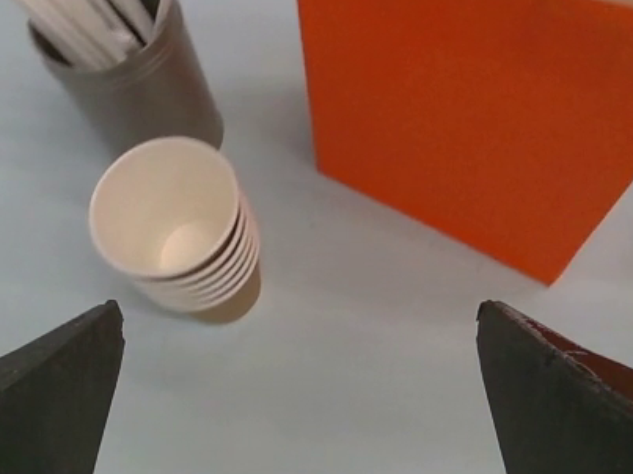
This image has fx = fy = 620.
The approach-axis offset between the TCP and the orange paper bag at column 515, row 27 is 0.170 m.
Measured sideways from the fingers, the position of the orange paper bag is 0.098 m to the right.
